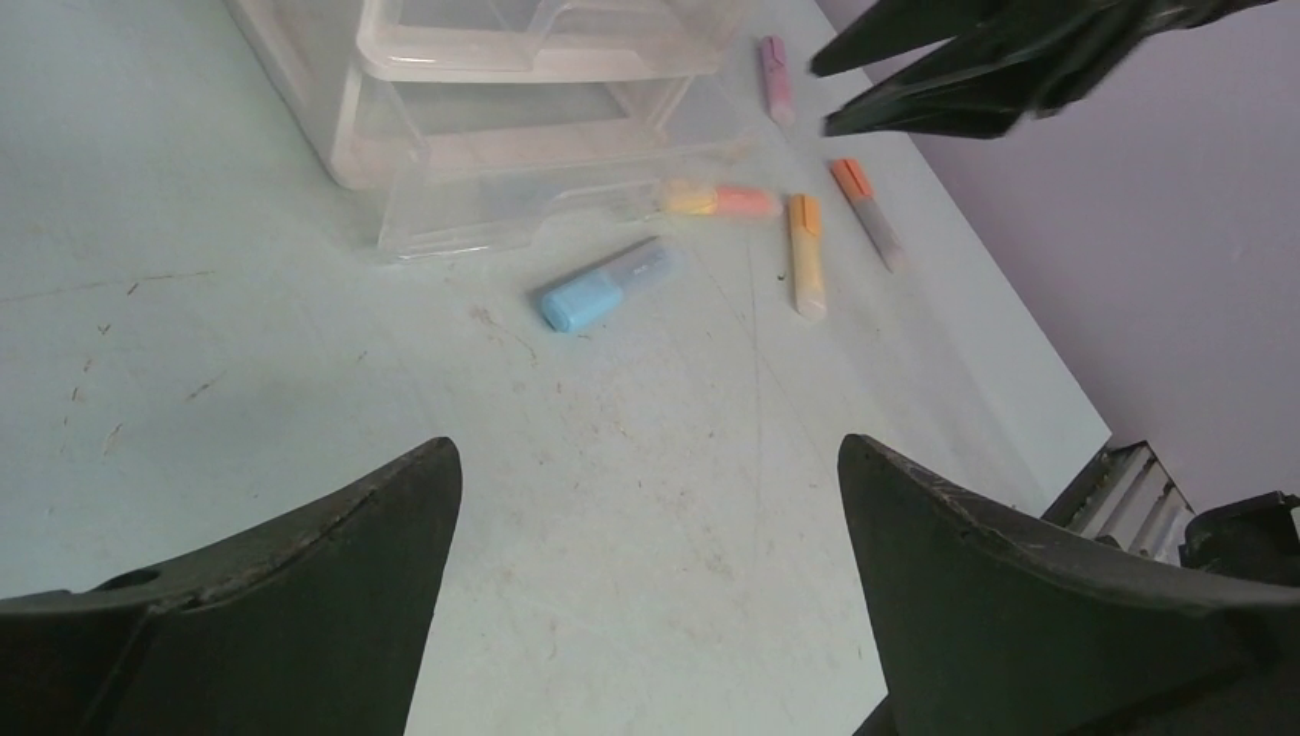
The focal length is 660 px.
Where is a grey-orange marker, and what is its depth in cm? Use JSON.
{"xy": [868, 212], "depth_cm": 58.1}
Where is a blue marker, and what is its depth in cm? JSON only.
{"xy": [606, 285], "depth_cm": 35.6}
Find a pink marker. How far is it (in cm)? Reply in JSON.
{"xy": [776, 77], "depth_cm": 60.5}
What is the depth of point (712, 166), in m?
0.497
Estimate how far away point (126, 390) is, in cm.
23.0
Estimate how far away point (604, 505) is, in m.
0.313
